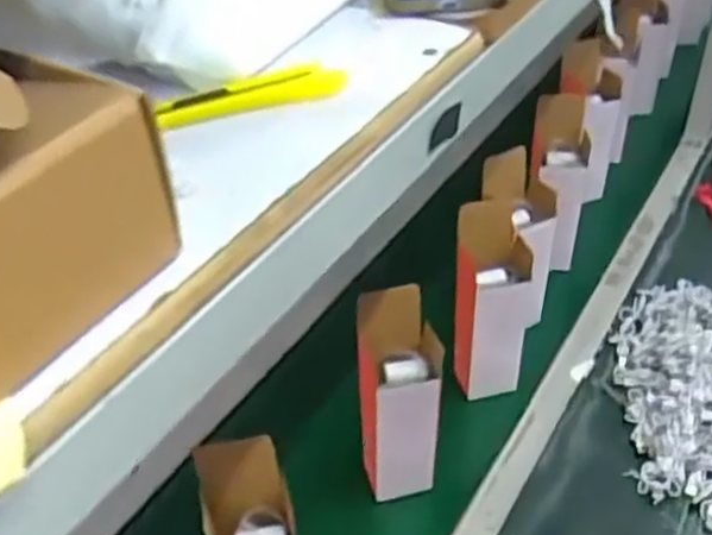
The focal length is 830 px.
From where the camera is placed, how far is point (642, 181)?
1516mm

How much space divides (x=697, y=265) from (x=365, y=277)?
18.04 inches

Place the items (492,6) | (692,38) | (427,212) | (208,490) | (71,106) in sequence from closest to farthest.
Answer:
(71,106) → (492,6) → (208,490) → (427,212) → (692,38)

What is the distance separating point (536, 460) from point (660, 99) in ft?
2.58

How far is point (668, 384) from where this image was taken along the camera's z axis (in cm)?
90.7

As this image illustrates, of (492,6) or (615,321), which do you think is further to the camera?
(615,321)

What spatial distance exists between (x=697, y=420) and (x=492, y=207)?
323mm

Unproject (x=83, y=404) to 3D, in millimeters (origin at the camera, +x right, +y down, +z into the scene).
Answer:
(-93, 47, 291)

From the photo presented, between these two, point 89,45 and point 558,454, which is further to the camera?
point 558,454

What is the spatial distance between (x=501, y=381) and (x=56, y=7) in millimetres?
690

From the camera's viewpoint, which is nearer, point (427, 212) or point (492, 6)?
point (492, 6)

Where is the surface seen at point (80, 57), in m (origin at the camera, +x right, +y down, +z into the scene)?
(-0.148, -0.113, 0.463)

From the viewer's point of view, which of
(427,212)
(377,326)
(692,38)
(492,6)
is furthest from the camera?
(692,38)

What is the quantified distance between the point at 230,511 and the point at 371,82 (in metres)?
0.37

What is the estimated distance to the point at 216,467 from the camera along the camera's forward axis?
650mm

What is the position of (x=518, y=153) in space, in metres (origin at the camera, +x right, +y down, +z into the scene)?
(0.183, -0.128, 0.920)

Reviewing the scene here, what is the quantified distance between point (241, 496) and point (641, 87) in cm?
92.0

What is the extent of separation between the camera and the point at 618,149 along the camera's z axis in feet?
4.28

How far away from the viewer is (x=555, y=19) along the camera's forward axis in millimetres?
556

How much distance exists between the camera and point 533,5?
518 millimetres

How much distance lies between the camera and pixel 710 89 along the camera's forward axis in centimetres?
126.5

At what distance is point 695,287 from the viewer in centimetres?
102.7

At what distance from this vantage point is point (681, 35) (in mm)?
1321
